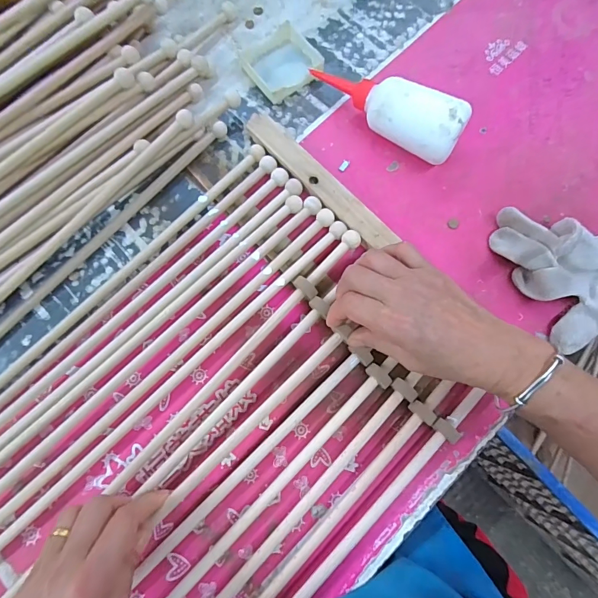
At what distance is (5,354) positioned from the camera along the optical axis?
1.261ft

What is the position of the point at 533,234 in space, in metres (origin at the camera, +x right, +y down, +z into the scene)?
(0.232, -0.064, 0.382)

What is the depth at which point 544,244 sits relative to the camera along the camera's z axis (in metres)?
0.37

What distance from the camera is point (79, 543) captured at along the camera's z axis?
0.28 metres

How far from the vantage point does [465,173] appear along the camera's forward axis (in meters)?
0.42

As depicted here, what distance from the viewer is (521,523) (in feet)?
3.03

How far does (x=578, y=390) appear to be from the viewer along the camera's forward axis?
0.875 ft

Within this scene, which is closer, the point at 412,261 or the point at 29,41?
the point at 412,261

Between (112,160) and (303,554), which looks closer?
(303,554)

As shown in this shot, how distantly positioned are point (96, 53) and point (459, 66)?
15.95 inches

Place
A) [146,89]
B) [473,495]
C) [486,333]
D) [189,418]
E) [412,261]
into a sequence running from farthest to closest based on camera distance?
[473,495] → [146,89] → [189,418] → [412,261] → [486,333]

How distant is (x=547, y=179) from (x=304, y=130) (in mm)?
273

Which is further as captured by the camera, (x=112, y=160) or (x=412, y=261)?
(x=112, y=160)

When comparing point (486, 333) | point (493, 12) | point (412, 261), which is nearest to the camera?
point (486, 333)

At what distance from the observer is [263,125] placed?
1.368ft

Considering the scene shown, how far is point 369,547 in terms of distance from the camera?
342 mm

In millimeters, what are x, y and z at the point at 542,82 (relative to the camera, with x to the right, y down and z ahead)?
(282, -251, 446)

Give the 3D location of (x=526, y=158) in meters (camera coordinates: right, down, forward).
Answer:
(0.253, -0.156, 0.429)

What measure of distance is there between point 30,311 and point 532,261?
1.647 ft

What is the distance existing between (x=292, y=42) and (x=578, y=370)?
17.87 inches

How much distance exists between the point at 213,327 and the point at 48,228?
19.9 centimetres

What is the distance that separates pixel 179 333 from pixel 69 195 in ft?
0.61

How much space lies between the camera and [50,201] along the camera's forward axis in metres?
0.40
